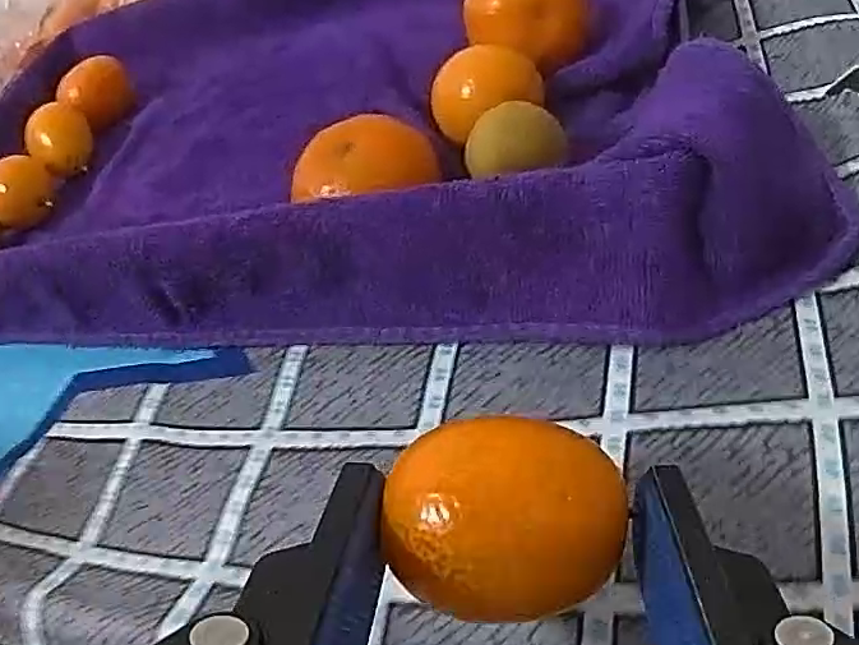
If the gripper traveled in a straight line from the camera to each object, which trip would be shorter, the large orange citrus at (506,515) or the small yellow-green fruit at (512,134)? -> the large orange citrus
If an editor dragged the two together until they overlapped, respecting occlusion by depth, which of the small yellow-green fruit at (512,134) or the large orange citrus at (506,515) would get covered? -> the small yellow-green fruit
